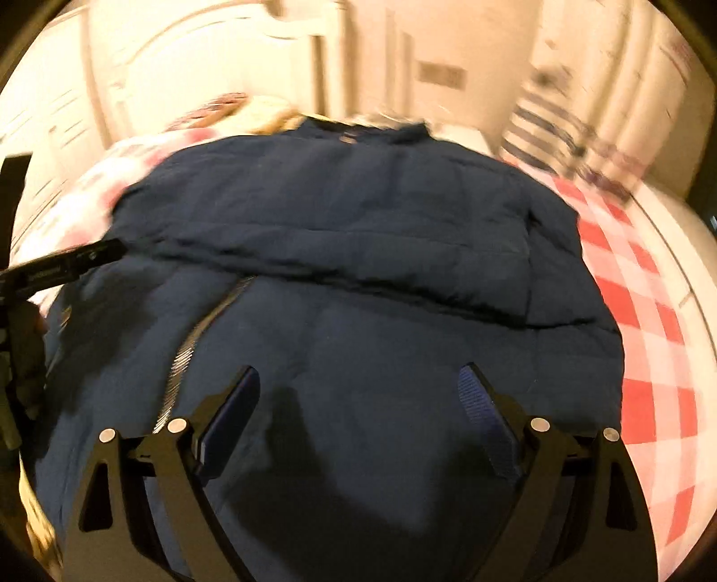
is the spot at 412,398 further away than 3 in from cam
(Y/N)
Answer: Y
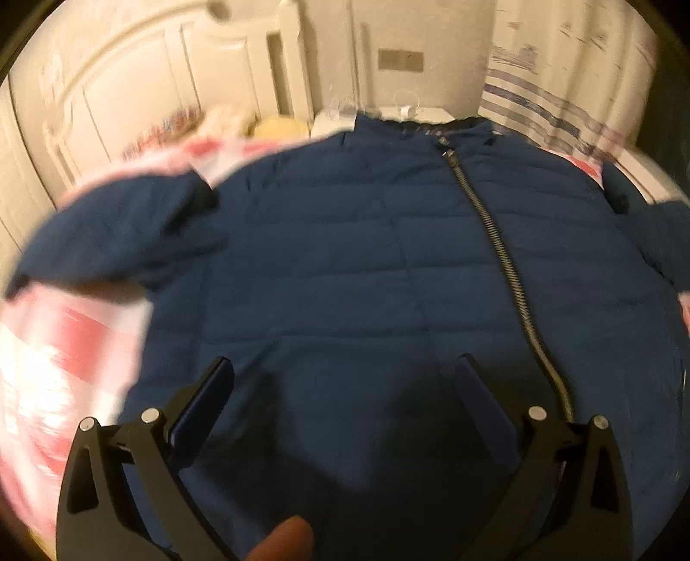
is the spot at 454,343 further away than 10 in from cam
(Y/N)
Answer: N
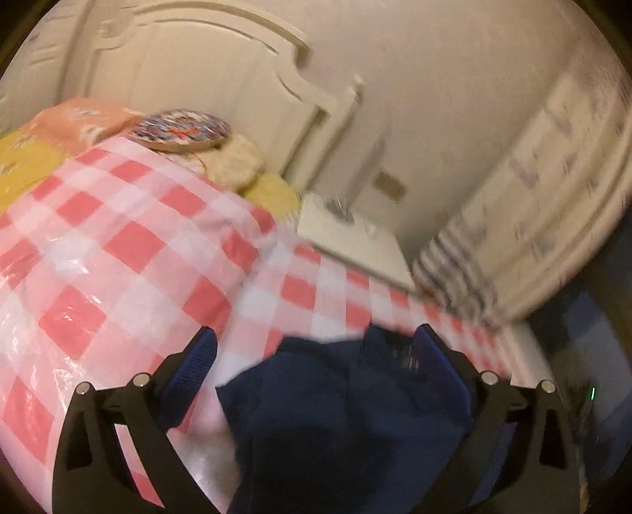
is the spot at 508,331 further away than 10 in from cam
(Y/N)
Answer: Y
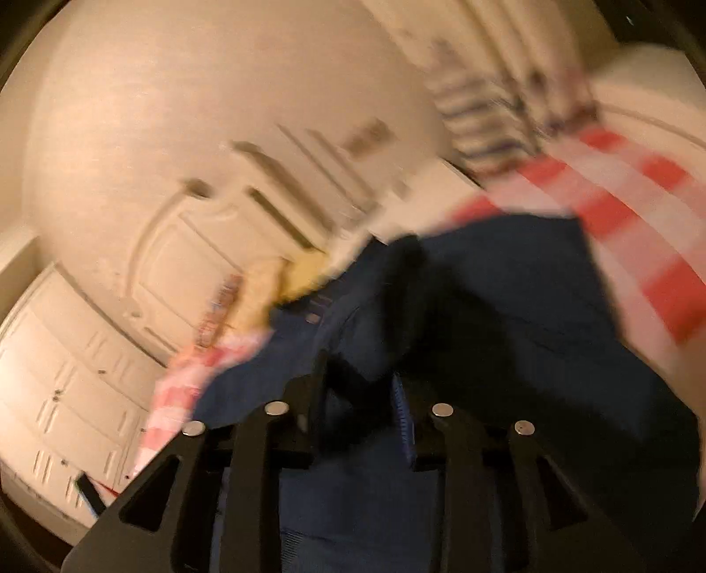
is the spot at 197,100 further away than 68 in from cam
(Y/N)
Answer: N
